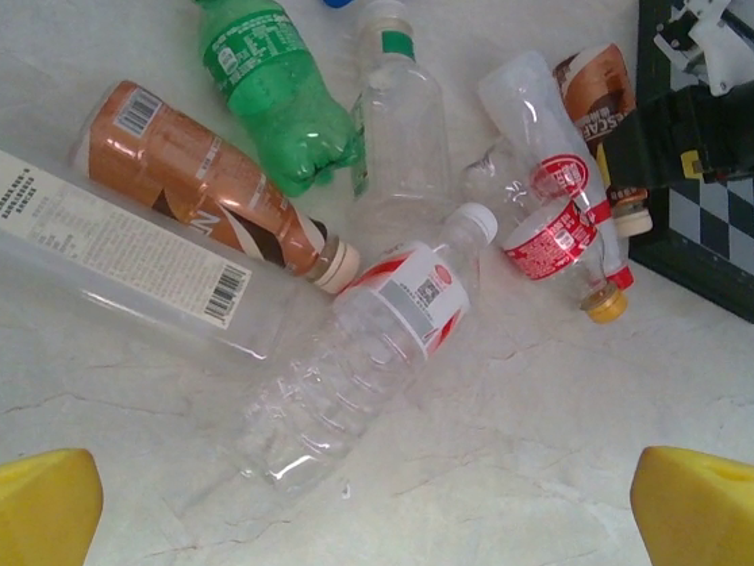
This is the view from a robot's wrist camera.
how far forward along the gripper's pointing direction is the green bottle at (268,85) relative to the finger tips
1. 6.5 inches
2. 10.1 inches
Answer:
2
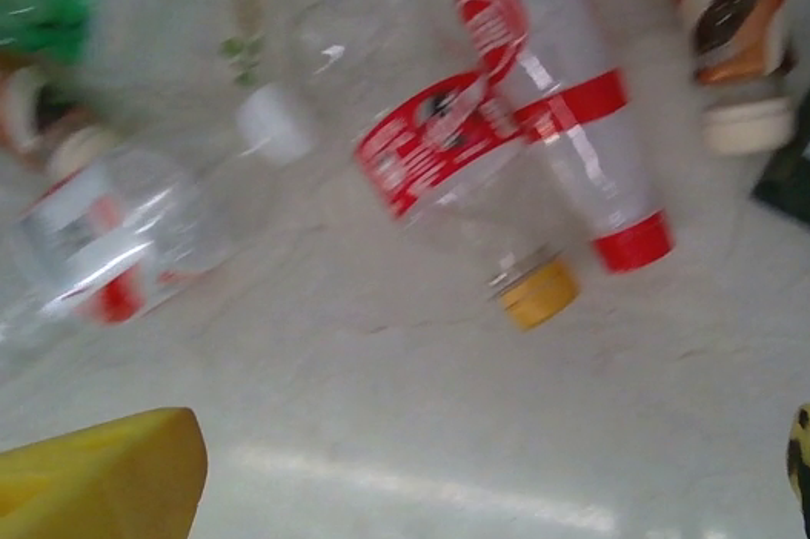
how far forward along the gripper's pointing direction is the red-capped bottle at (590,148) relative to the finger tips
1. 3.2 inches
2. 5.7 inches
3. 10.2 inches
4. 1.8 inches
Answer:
2
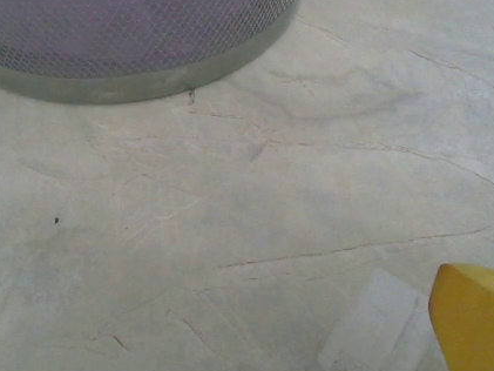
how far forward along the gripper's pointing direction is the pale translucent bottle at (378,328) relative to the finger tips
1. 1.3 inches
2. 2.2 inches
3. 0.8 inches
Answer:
1
